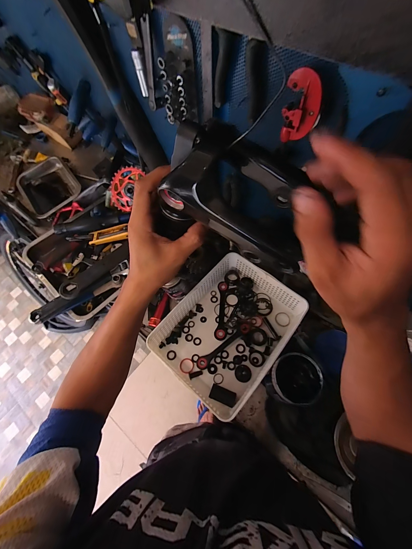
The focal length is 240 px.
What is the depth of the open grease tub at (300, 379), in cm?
53.0
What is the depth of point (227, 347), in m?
0.553
